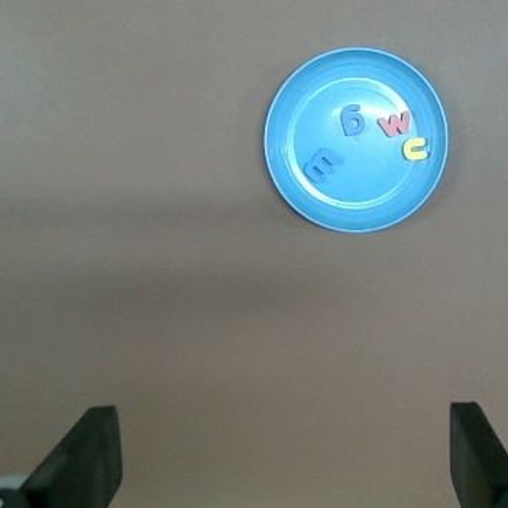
* **true width of the blue plate (cm):** 19.7
* **distance camera to the blue plate (cm):** 61.8
